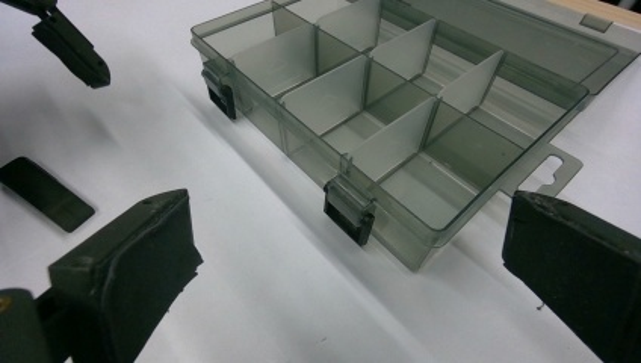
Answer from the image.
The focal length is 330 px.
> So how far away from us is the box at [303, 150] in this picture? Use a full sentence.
The estimated depth of the box at [303, 150] from the camera is 17.0 cm.
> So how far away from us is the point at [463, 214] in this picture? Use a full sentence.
The estimated depth of the point at [463, 214] from the camera is 12.3 cm.
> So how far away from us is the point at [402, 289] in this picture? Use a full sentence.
The estimated depth of the point at [402, 289] from the camera is 14.9 cm.
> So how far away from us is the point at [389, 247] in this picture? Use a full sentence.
The estimated depth of the point at [389, 247] from the camera is 15.3 cm.
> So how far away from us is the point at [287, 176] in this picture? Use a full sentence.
The estimated depth of the point at [287, 176] from the camera is 18.8 cm.
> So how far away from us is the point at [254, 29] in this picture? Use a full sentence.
The estimated depth of the point at [254, 29] from the camera is 23.7 cm.
